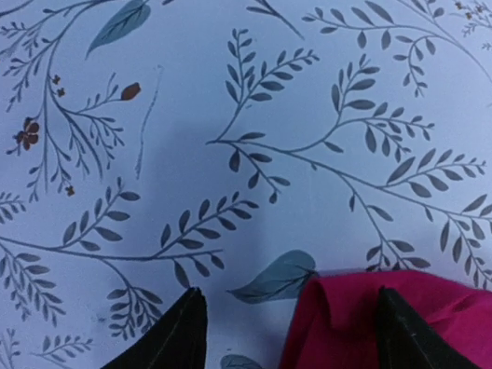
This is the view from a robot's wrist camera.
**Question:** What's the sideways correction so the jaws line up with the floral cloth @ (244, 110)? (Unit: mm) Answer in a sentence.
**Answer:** The left/right displacement of the floral cloth @ (244, 110) relative to the tool tip is 17mm to the left.

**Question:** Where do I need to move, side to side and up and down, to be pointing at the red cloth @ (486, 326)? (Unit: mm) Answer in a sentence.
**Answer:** Relative to where the gripper currently aims, the red cloth @ (486, 326) lies 87mm to the right and 33mm down.

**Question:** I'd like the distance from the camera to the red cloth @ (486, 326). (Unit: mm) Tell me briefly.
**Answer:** The red cloth @ (486, 326) appears at a camera distance of 107mm.

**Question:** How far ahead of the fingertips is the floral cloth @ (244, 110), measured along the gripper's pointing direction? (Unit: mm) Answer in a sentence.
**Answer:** The approach depth from the fingertips to the floral cloth @ (244, 110) is about 44mm.

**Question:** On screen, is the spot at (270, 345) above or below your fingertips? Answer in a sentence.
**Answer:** In the camera image, the spot at (270, 345) is below the fingertips.

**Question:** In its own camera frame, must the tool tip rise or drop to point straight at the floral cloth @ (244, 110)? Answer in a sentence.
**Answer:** In my own camera frame, to point at the floral cloth @ (244, 110) I have to go up.

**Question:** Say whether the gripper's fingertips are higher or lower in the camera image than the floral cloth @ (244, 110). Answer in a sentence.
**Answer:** In the camera image, the gripper's fingertips appear lower than the floral cloth @ (244, 110).

